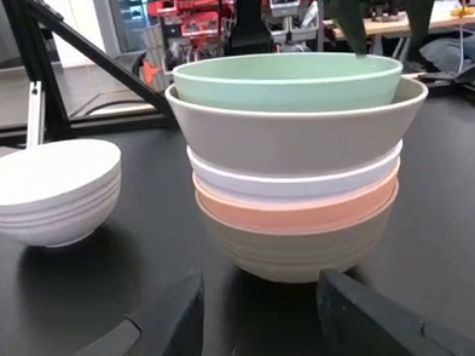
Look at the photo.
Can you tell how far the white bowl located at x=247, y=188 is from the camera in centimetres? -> 23.3 cm
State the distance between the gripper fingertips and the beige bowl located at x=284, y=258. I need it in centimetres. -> 14.4 cm
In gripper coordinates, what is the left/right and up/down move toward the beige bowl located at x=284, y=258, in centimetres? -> right: 2.9 cm and down: 5.6 cm
